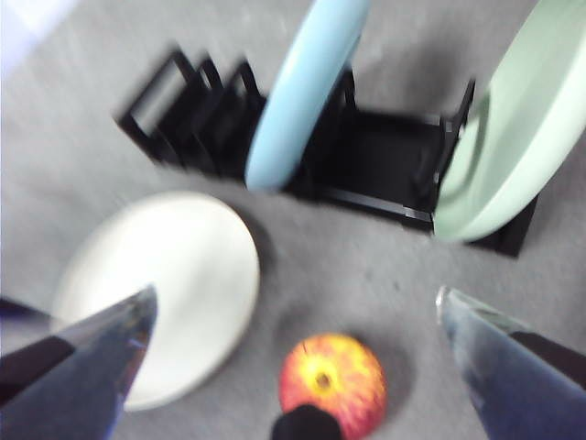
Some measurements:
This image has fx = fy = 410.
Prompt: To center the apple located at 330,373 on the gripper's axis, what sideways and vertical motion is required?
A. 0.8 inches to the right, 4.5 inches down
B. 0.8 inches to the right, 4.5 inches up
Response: A

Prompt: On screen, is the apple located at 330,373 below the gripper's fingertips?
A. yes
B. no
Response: A

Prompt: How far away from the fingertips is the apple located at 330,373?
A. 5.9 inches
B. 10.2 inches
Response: A

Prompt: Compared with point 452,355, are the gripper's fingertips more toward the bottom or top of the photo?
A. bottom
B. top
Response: B

